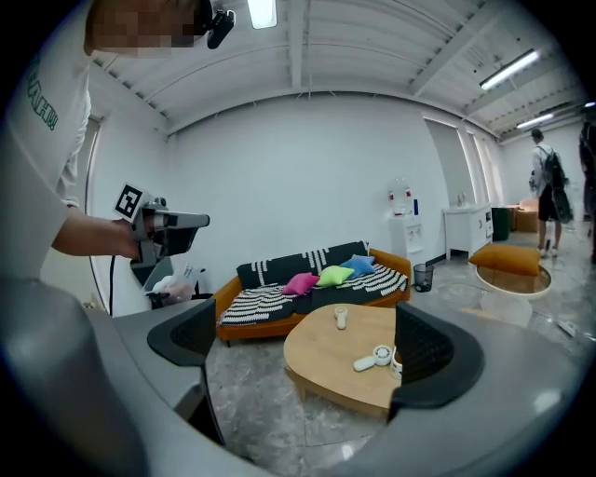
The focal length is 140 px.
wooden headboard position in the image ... wooden headboard not found
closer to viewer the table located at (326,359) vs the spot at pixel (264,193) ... the table located at (326,359)
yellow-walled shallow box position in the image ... not in view
